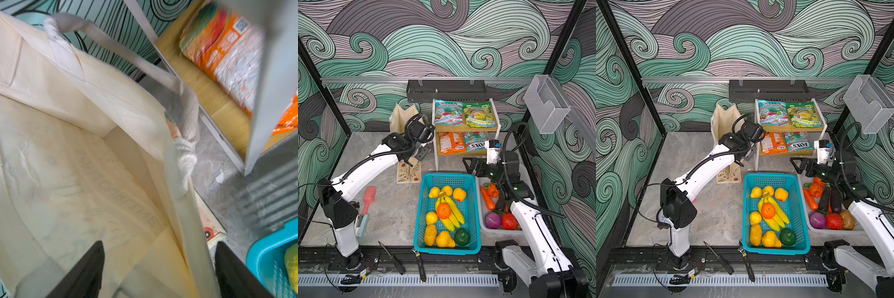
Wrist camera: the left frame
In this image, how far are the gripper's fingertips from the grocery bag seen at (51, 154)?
217 mm
